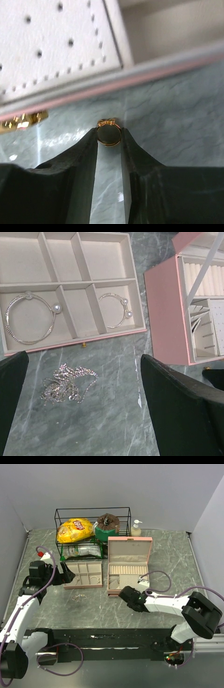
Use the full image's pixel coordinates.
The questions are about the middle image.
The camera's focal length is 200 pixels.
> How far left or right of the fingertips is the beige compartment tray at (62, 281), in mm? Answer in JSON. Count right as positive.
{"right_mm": -40}
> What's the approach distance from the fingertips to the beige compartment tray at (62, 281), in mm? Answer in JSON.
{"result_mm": 175}
